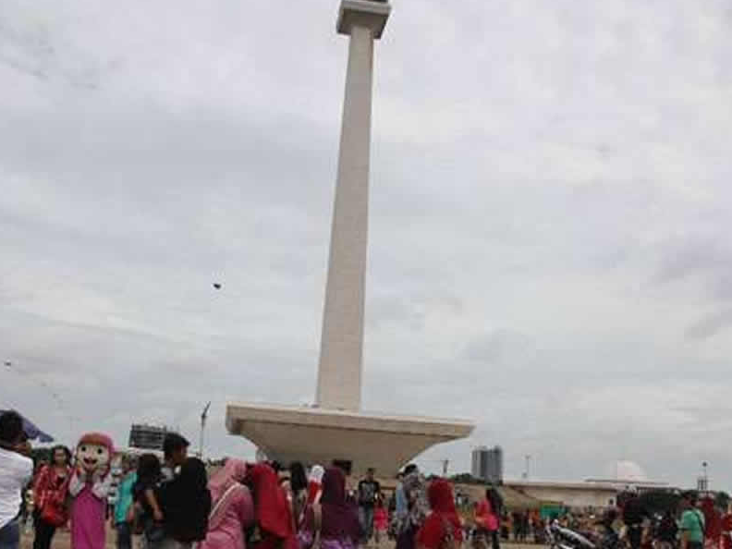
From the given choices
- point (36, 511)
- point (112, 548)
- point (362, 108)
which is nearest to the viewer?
point (36, 511)

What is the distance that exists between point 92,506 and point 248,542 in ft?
10.8

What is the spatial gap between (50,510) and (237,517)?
3908 mm

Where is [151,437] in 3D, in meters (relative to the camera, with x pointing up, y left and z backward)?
(-9.36, 12.34, -55.95)

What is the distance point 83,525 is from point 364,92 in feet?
91.8

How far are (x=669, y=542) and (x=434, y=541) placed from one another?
10446mm

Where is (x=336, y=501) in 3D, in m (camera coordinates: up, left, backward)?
(-1.83, 0.24, -7.95)

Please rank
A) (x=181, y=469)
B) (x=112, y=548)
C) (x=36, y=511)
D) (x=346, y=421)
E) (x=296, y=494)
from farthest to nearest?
1. (x=346, y=421)
2. (x=112, y=548)
3. (x=36, y=511)
4. (x=296, y=494)
5. (x=181, y=469)

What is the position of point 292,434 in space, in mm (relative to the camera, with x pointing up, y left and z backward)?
(-5049, 2320, -30907)

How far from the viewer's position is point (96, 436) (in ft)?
32.0

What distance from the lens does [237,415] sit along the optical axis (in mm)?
30373

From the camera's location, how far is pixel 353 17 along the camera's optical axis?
37.0 metres

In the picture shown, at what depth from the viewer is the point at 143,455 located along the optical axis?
319 inches

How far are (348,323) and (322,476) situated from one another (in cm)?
2618

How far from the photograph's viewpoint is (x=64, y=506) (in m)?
10.1

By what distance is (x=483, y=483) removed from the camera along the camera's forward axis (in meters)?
63.9

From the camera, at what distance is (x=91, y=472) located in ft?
32.0

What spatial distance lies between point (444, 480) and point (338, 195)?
28094mm

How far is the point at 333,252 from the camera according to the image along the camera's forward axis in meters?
34.9

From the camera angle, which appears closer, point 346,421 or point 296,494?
point 296,494

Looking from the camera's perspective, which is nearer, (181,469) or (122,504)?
(181,469)

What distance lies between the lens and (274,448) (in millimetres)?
32738

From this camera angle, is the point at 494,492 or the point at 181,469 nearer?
the point at 181,469
